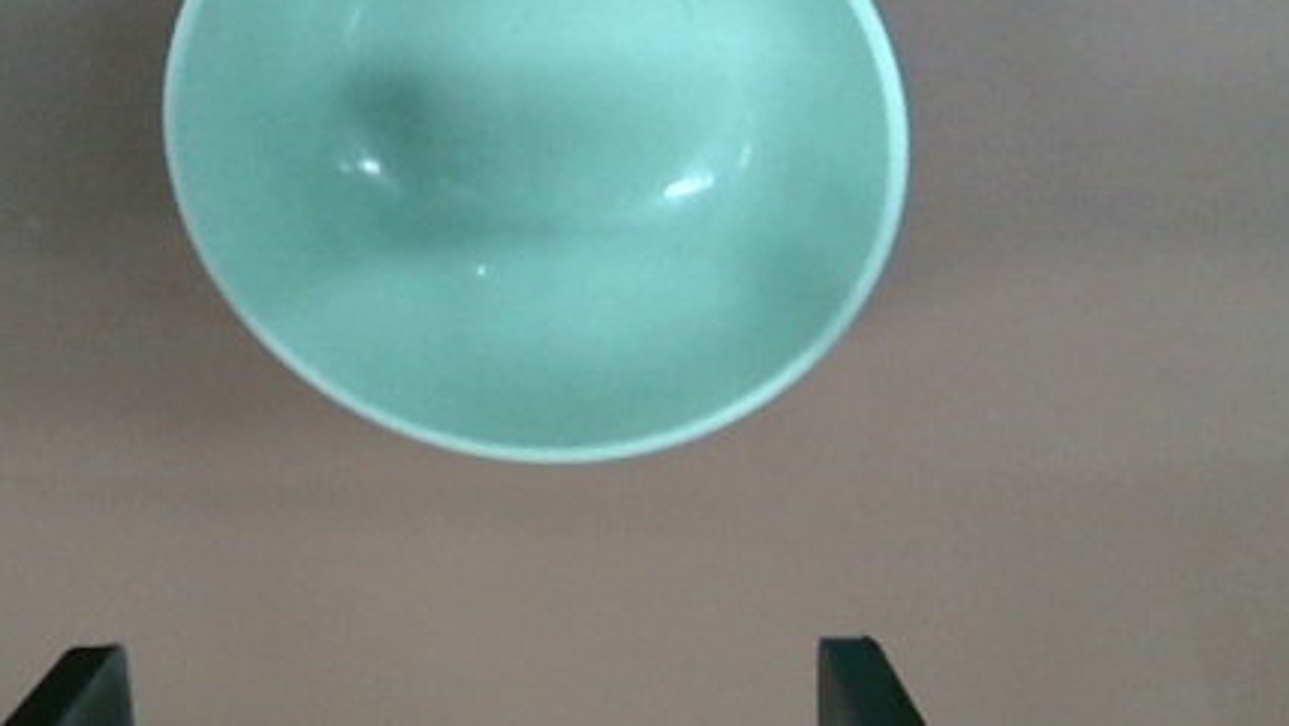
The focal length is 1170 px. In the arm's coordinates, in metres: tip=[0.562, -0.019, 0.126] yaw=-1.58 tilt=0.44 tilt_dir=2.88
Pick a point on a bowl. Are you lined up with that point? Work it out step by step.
Bowl: pixel (534, 122)
Going straight down, the gripper lands at: (561, 224)
Gap right in the picture ≈ -0.006 m
Gap up in the picture ≈ 0.023 m
Picture right, in the arm's axes = (cos(yaw), sin(yaw)) = (cos(-1.58), sin(-1.58)) = (-0.009, -1.000)
Picture up, in the arm's axes = (-sin(yaw), cos(yaw)) = (1.000, -0.009)
Move = gap right * picture right + gap up * picture up = -0.006 * (-0.009, -1.000) + 0.023 * (1.000, -0.009) = (0.023, 0.006) m
Goal = tip + move = (0.562, -0.019) + (0.023, 0.006) = (0.585, -0.013) m
Distance to move = sqrt(0.023^2 + 0.006^2) = 0.024 m
Lined up (within 0.02 m)? 0.024 >= 0.02, so no
